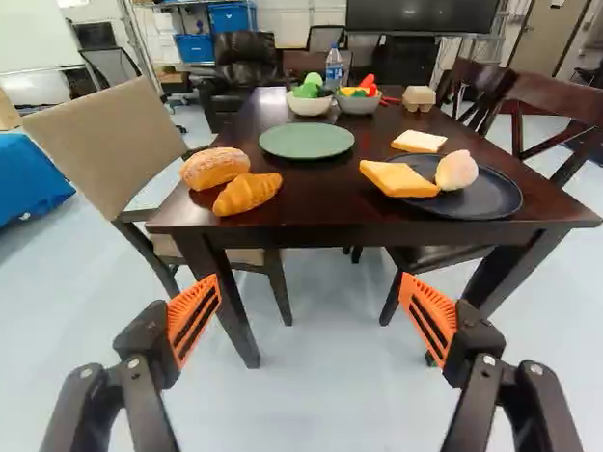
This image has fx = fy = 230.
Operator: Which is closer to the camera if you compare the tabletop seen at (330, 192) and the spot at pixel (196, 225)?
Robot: spot at pixel (196, 225)
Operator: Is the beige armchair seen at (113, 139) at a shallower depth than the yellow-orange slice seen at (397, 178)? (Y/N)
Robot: N
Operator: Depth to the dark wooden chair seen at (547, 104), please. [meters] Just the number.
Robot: 0.669
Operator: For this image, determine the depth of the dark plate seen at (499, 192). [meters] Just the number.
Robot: 0.418
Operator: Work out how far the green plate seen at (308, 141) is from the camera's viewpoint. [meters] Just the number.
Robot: 0.635
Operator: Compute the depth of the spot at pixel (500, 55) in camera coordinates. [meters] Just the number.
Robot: 3.415
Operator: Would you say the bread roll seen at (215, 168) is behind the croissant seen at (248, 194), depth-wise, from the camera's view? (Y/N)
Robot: Y
